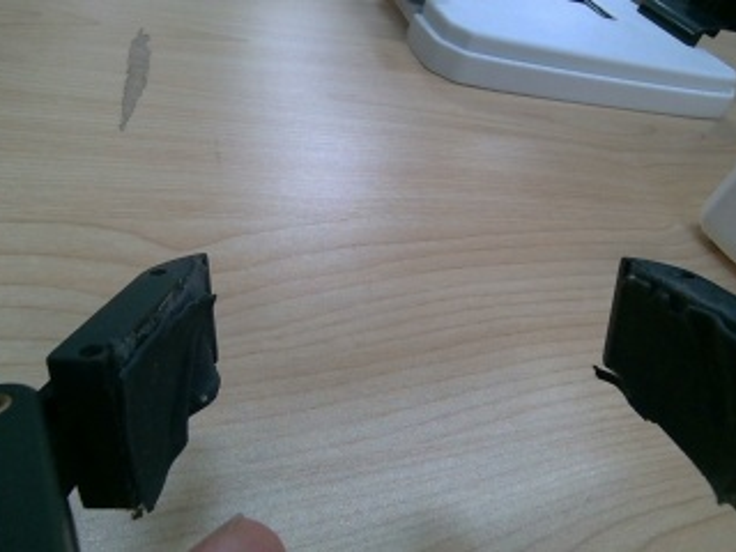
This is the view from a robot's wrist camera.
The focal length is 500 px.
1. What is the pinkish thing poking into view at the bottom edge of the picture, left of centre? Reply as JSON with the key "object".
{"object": "fingertip"}
2. Depth estimate for the point located at (564, 54), please. No need to be exact.
about 306 millimeters
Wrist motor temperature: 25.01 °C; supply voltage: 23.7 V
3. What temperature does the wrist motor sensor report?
The wrist motor temperature is 25.01 °C.
4. I need the actual distance from pixel (562, 424) to pixel (364, 313), not the on-screen one. No need to be exact.
about 72 millimeters
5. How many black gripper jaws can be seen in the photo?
There are two black gripper jaws in view.
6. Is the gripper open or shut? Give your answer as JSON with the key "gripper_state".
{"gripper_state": "open"}
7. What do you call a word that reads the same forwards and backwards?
A palindrome
8. Which is farther away in this picture, pixel (212, 451) or pixel (562, 424)?
pixel (562, 424)
